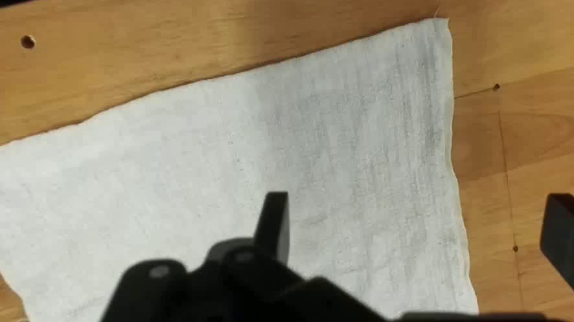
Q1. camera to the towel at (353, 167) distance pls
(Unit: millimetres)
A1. 378 millimetres

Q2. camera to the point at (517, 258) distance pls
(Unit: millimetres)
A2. 414 millimetres

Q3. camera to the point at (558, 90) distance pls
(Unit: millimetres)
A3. 361 millimetres

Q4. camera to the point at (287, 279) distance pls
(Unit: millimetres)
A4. 106 millimetres

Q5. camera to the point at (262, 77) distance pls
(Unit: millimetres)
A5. 351 millimetres

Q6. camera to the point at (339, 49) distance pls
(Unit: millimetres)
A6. 346 millimetres

